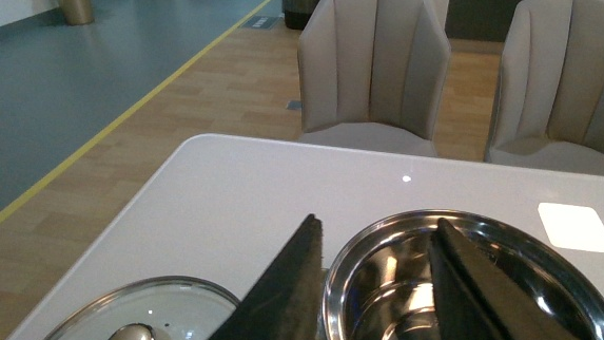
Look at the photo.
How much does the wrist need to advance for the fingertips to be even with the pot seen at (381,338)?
18.6 cm
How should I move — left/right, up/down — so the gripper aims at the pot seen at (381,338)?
right by 3.6 cm and down by 30.8 cm
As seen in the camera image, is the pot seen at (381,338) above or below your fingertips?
below
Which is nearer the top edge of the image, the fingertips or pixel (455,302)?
the fingertips
